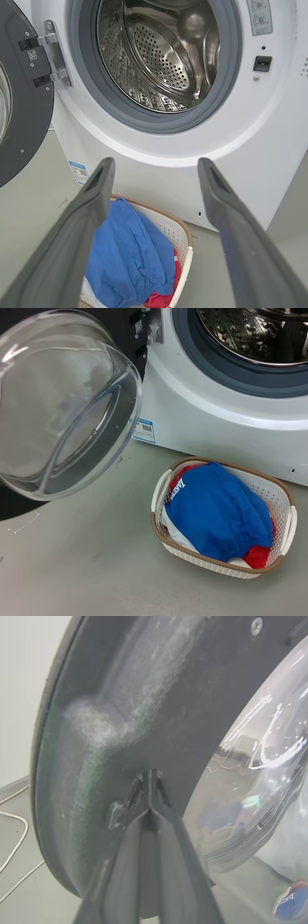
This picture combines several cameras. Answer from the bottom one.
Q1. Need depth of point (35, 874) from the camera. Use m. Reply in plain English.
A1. Point (35, 874) sits about 0.61 m away.

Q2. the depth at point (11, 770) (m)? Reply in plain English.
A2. I'd say 0.77 m.

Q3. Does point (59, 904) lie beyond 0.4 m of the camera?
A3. Yes.

